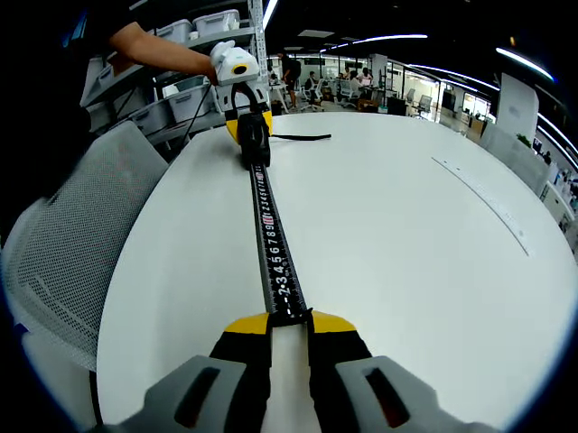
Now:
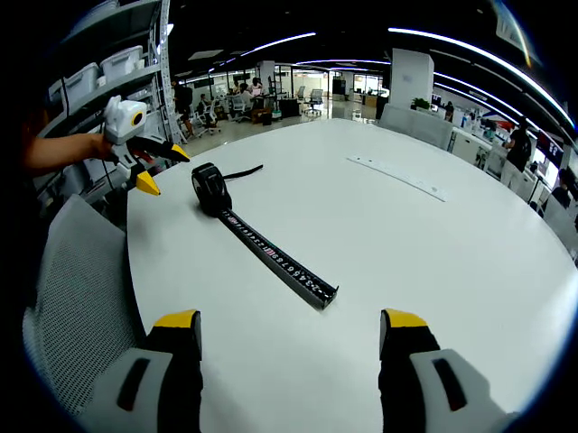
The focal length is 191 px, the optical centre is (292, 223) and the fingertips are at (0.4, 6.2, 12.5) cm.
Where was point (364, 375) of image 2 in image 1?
out of view
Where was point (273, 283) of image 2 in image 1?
[249, 257]
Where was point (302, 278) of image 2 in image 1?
[279, 269]
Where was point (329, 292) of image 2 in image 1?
[295, 307]
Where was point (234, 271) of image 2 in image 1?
[222, 228]
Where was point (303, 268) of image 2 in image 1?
[289, 258]
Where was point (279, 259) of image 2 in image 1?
[271, 232]
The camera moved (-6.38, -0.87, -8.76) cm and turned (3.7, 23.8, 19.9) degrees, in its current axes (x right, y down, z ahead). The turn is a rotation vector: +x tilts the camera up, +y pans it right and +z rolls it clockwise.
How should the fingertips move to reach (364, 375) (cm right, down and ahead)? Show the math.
In image 1: out of view, so can't triangulate
Depth by eye ≈ 13.2 cm
Right of the camera ≈ 7.0 cm
Down from the camera ≈ 14.9 cm
Offset = (right, down, depth) − fingertips = (7.0, 14.9, 13.2) − (0.4, 6.2, 12.5) = (6.6, 8.7, 0.7) cm
Between the fingers? no
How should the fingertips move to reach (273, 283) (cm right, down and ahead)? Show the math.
In image 1: (249, 257)
Lens distortion: small
Without the rotation = (249, 257) rotated by (-3.7, -23.8, -19.9) degrees = (172, 309)
Parallax in x = 172 − 273 = -101 px
Pixels from centre = 172 − 292 = -120 px
Depth = (focal length × move right − pixels from centre × move ahead) / parallax = (191 × (-6.38) − (-120) × (-8.76)) / (-101) = (-1218.58 − 1051.2) / (-101) = -2269.78 / (-101) = 22.5 cm
Right of the camera ≈ -2.4 cm
Down from the camera ≈ 7.4 cm
Offset = (right, down, depth) − fingertips = (-2.4, 7.4, 22.5) − (0.4, 6.2, 12.5) = (-2.8, 1.2, 10.0) cm
Between the fingers? no
